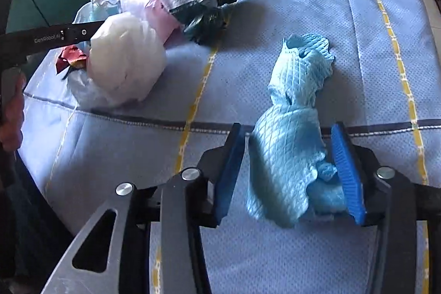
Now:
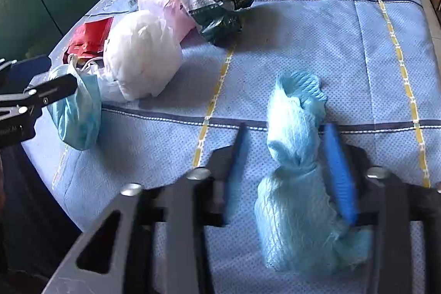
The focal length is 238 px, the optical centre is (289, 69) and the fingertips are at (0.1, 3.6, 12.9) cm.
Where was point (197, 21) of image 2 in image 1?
[179, 19]
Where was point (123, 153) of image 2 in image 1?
[108, 161]
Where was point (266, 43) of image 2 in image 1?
[251, 40]
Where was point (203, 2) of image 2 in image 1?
[182, 0]
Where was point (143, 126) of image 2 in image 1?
[127, 132]
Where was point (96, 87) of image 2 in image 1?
[81, 94]
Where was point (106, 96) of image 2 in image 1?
[91, 102]
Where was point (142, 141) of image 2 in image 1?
[126, 148]
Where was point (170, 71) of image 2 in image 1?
[155, 73]
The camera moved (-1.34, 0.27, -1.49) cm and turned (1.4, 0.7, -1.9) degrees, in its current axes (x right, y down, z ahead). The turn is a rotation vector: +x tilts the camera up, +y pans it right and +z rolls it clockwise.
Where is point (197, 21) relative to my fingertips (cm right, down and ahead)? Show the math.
In image 1: (179, 19)
Lens distortion: too large to triangulate
Depth by eye ~ 20.8 cm
Right of the camera ~ -8.6 cm
Down from the camera ~ -4.5 cm
From the fingertips = (right, down, depth) - fingertips = (-8.6, -4.5, 20.8) - (0.1, 3.6, 12.9) = (-8.7, -8.1, 7.9) cm
Would closing now pinch that exact spot? no
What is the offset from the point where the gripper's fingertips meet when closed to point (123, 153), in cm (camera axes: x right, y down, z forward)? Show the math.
In image 1: (108, 161)
Lens distortion: too large to triangulate
Depth by eye ~ 15.0 cm
Right of the camera ~ -13.6 cm
Down from the camera ~ 6.9 cm
From the fingertips = (right, down, depth) - fingertips = (-13.6, 6.9, 15.0) - (0.1, 3.6, 12.9) = (-13.7, 3.3, 2.1) cm
Would closing now pinch that exact spot? no
